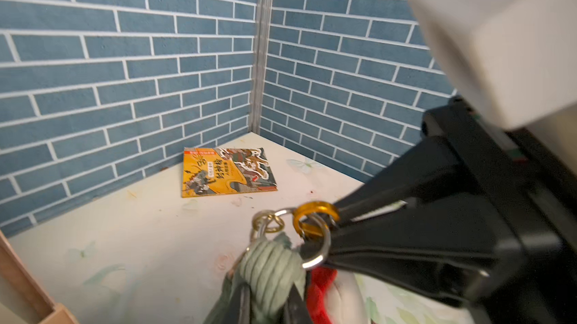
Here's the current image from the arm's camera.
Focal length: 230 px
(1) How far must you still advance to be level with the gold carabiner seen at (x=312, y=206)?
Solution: 3 centimeters
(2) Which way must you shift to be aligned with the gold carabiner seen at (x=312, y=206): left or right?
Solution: right
